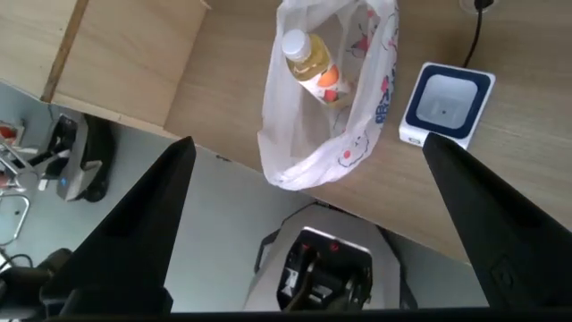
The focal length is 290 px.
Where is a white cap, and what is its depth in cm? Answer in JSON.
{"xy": [297, 46], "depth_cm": 38.3}
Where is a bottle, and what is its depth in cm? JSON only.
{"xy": [316, 72], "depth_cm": 42.2}
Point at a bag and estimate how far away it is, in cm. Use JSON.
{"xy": [298, 142], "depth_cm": 51.3}
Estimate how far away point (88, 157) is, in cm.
181.9
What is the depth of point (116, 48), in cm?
58.3
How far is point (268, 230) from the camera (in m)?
1.322
